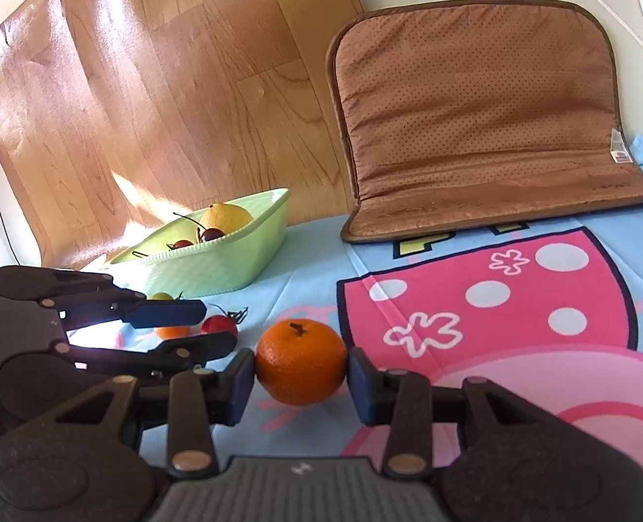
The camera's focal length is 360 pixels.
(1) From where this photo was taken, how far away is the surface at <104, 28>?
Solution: Roughly 0.393 m.
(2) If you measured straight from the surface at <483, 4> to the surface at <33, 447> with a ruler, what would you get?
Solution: Roughly 0.495 m.
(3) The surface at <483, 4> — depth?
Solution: Roughly 0.316 m.
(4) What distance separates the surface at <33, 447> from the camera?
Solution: Roughly 0.045 m.
